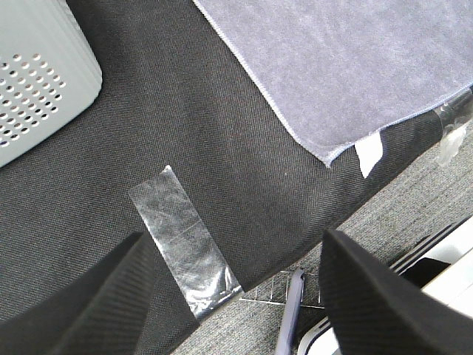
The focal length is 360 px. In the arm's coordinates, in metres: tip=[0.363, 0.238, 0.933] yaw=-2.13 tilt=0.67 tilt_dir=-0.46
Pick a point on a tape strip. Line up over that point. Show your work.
Tape strip: pixel (208, 282)
Where the gripper would land: (247, 269)
Offset right in the picture ≈ -0.034 m
Offset up in the picture ≈ -0.010 m
Picture right, in the arm's axes = (cos(yaw), sin(yaw)) = (cos(-2.13), sin(-2.13)) = (-0.531, -0.848)
Picture up, in the arm's axes = (-sin(yaw), cos(yaw)) = (0.848, -0.531)
Move = offset right * picture right + offset up * picture up = -0.034 * (-0.531, -0.848) + (-0.010) * (0.848, -0.531) = (0.010, 0.034) m
Target = tip + move = (0.363, 0.238) + (0.010, 0.034) = (0.373, 0.272) m
Length of the move = sqrt(0.010^2 + 0.034^2) = 0.035 m
Lined up to begin with (within 0.02 m)? 0.035 >= 0.02, so no
